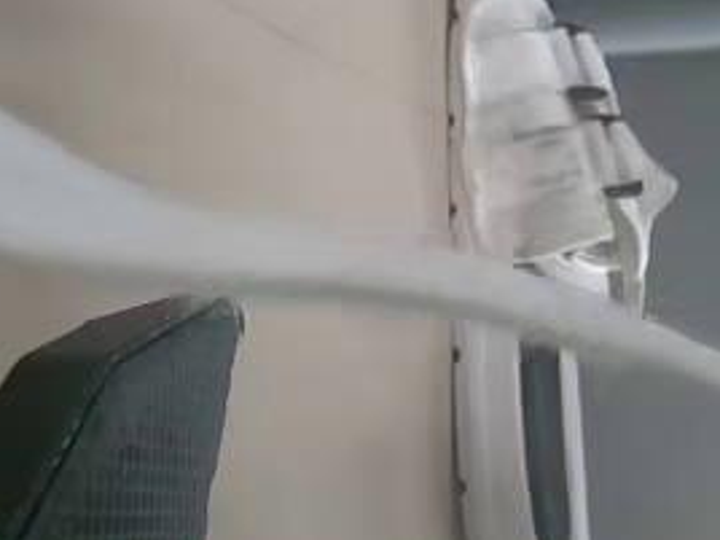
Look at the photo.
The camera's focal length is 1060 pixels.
**What's farther from the viewpoint: the spot at pixel 420,36 or the spot at pixel 103,345? Reply in plain English.**
The spot at pixel 420,36 is the more distant one.

**which one is more distant the spot at pixel 151,404 or the spot at pixel 329,47
Reply in plain English.**
The spot at pixel 329,47.

**Depth estimate for the spot at pixel 20,390, please. In mm, please. Reply in plain English.**
76 mm or so.

**Distance, the spot at pixel 20,390 to the spot at pixel 151,404? In mm, please. Reply in plain English.**
I'd say 10 mm.

**Give me the range from the camera to the spot at pixel 380,103. In mm, please. Reply in plain English.**
I'd say 309 mm.

**Is the spot at pixel 14,501 more than 48 mm from where the picture was taken? Yes or no?**
Yes.

